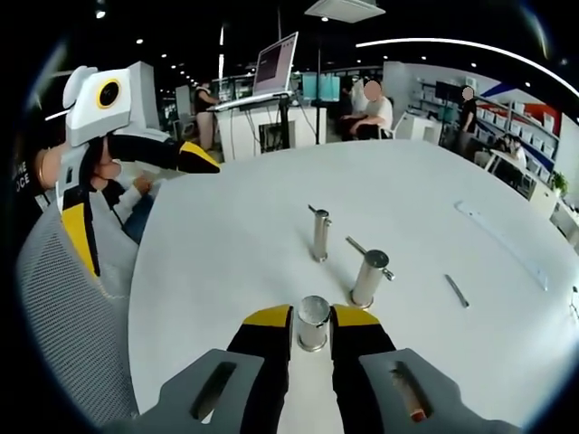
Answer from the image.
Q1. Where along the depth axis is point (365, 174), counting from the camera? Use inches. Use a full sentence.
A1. The range from the camera to point (365, 174) is 16.1 in.

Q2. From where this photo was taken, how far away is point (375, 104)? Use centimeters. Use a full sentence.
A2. Looking through the camera, point (375, 104) is about 197.2 cm away.

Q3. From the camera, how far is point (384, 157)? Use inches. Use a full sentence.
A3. The depth of point (384, 157) is 20.1 in.

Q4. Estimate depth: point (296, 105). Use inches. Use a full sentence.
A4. The camera sees point (296, 105) at a depth of 84.5 in.

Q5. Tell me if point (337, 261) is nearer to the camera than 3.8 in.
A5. No.

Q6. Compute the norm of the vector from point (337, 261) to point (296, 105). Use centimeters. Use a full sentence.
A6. The distance from point (337, 261) to point (296, 105) is 246.8 cm.

